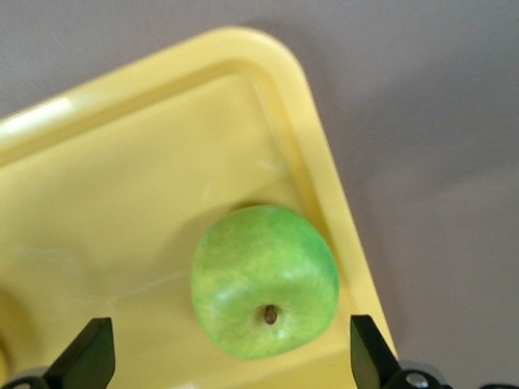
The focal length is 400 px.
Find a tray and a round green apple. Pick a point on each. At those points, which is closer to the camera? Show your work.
Tray: at (67, 212), depth ≈ 24.4 cm
Round green apple: at (264, 269), depth ≈ 18.9 cm
Compare the depths: 18.9 < 24.4
Closer to the camera: round green apple
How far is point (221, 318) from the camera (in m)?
0.196
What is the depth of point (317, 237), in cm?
20.9
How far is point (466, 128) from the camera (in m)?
0.241
